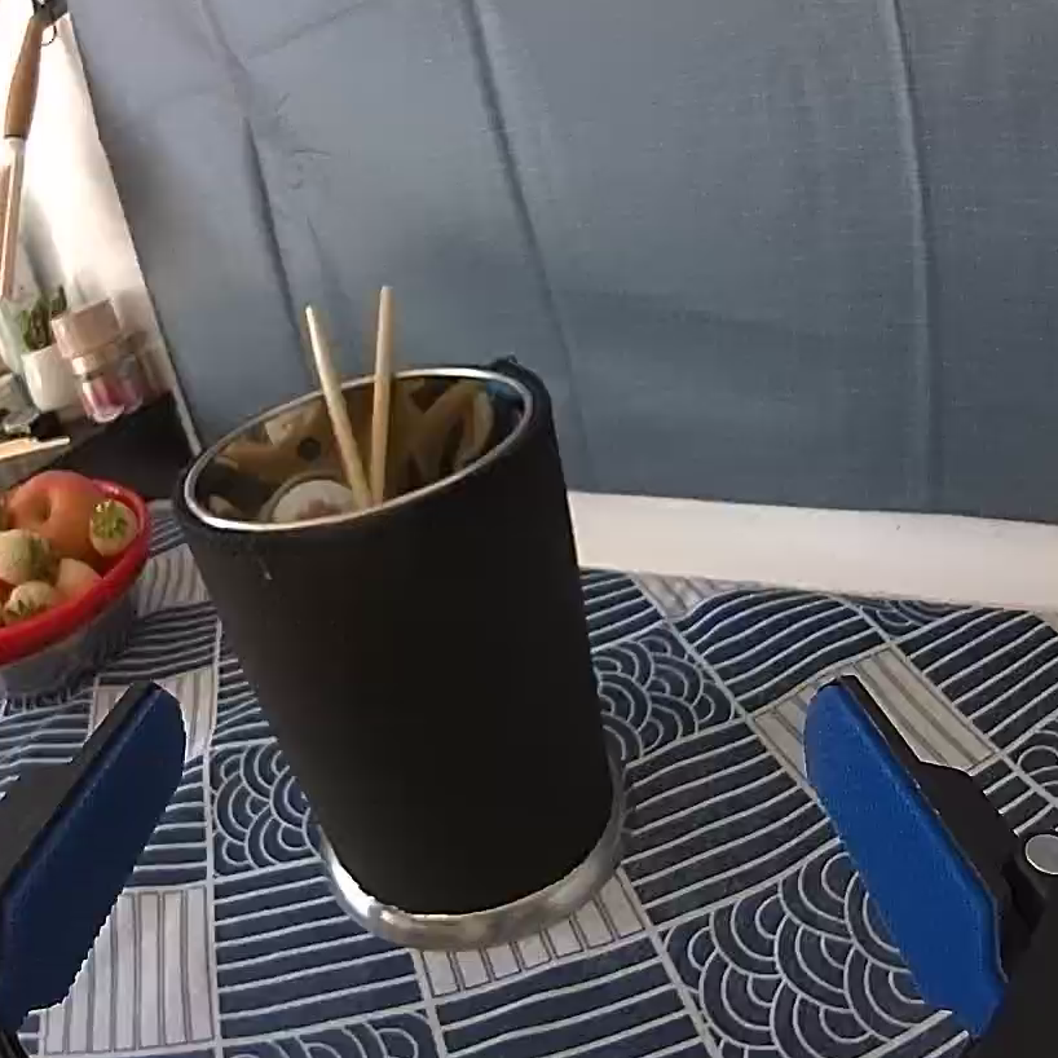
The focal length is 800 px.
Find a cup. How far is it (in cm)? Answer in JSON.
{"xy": [410, 643], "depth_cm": 18.4}
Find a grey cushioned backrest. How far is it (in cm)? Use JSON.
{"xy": [942, 58], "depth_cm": 26.3}
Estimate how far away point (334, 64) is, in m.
0.423
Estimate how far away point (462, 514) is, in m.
0.177
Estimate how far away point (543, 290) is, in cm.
42.5
